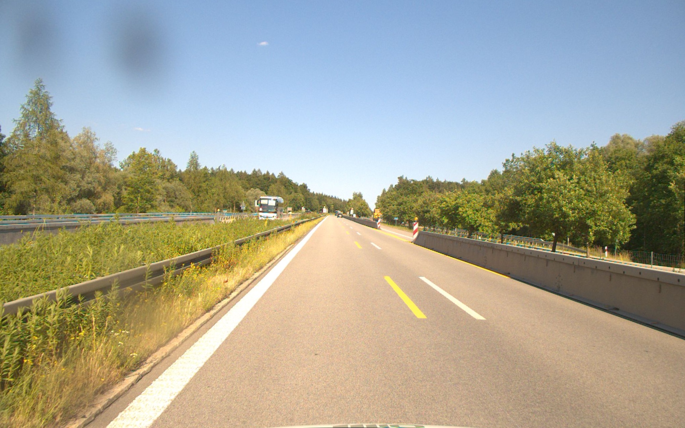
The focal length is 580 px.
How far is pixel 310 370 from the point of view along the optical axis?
5.74 metres

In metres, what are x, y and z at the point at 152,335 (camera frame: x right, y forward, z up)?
(-2.11, 6.20, -1.29)

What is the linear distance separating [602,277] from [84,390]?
8.79 m

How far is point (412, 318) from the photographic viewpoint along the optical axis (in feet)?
29.0

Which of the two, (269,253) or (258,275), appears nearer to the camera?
(258,275)

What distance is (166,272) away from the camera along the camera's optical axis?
8.03 m

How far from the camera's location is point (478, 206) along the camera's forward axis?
50548 millimetres

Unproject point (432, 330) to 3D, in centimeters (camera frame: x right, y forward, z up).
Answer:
(116, 787, -156)

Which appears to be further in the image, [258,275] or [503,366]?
[258,275]

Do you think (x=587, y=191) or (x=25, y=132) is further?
(x=25, y=132)

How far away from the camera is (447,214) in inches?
2068

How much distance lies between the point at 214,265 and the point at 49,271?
557 cm

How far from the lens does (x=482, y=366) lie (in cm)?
603

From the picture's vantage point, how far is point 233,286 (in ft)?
35.2

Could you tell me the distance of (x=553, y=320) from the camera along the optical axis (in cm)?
875

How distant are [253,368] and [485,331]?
11.3 feet

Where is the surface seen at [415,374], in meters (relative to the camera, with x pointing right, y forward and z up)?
(0.67, 5.71, -1.55)

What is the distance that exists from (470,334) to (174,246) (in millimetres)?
5166

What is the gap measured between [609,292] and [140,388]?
7973 mm

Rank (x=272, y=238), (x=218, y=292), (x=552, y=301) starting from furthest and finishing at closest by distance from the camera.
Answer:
(x=272, y=238) > (x=552, y=301) > (x=218, y=292)

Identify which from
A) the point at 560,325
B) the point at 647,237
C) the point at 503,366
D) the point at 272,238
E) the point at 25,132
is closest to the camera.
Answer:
the point at 503,366

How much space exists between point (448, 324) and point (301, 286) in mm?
4714

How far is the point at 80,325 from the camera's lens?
5400mm
